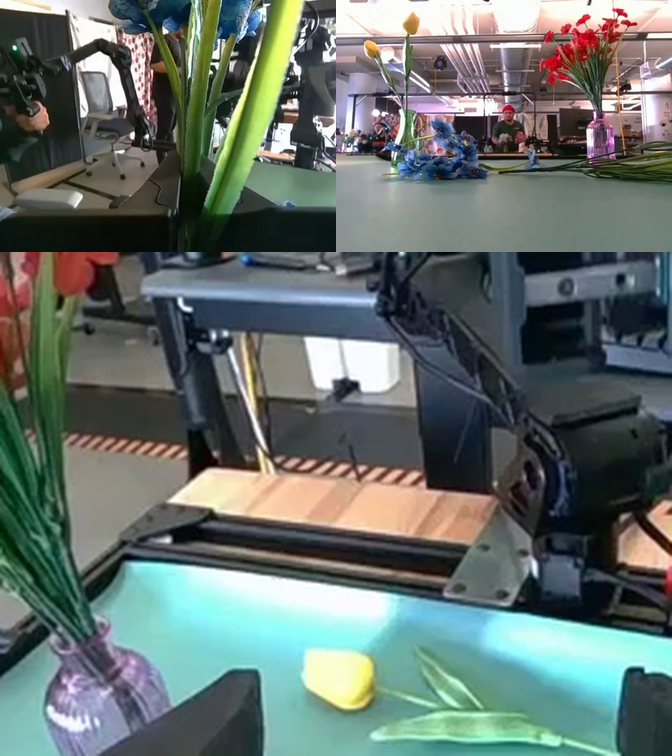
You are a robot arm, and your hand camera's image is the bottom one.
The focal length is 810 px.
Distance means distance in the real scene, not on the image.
- pixel (144, 456) to pixel (26, 646) straight line: 241cm
- lens-to-pixel (377, 408) distance: 300cm
- lens-to-pixel (144, 456) distance: 294cm
- pixel (26, 646) z distance from camera: 59cm
- pixel (176, 258) to pixel (73, 717) straight line: 73cm
- depth of pixel (247, 329): 92cm
- pixel (377, 408) to pixel (247, 329) dist: 210cm
- pixel (73, 717) z-depth: 39cm
